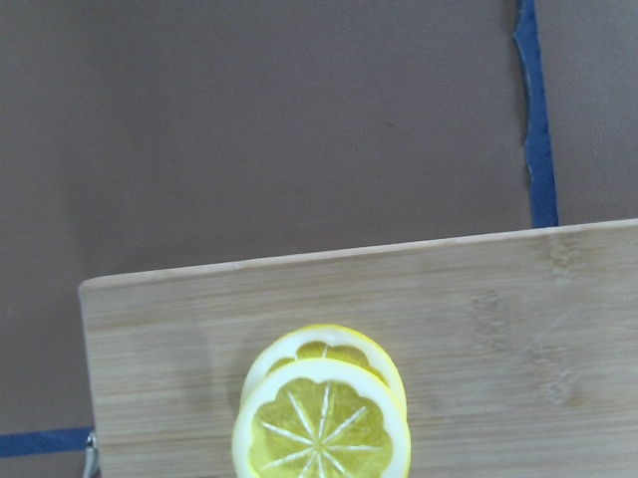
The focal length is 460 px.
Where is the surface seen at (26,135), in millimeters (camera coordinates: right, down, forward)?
(-125, -43, 196)

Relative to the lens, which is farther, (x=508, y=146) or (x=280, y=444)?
(x=508, y=146)

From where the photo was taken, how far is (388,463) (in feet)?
0.488

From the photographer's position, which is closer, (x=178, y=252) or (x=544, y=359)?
(x=544, y=359)

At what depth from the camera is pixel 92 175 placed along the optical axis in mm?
194

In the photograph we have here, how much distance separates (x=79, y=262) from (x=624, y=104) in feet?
0.751

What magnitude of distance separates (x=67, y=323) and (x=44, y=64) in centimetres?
11.1

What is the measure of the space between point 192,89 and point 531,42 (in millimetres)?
136

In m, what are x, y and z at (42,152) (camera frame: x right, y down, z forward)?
(-0.118, -0.036, 0.196)

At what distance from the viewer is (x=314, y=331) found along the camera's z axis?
16.5 cm

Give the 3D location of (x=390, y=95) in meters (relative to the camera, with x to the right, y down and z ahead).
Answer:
(0.028, -0.057, 0.183)

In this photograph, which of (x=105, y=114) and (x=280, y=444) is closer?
(x=280, y=444)

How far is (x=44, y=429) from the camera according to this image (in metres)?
0.200

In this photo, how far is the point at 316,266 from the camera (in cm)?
17.2

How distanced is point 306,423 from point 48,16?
0.195 m

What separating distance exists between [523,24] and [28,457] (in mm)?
275

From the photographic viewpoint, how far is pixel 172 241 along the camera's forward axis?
193 millimetres

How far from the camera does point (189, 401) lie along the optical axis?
0.177 m

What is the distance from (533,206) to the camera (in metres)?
0.180

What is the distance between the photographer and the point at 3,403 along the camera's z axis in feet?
0.660

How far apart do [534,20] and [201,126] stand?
13.8 centimetres
